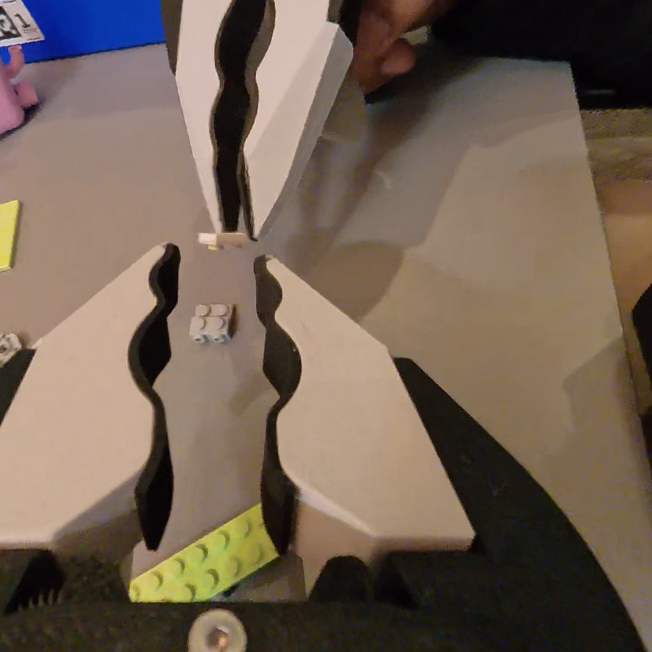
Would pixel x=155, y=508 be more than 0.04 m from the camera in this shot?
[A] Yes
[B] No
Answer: A
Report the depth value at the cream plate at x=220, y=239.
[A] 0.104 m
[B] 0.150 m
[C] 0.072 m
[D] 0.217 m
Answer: B
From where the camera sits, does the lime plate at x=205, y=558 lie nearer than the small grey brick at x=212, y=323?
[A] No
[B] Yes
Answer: B
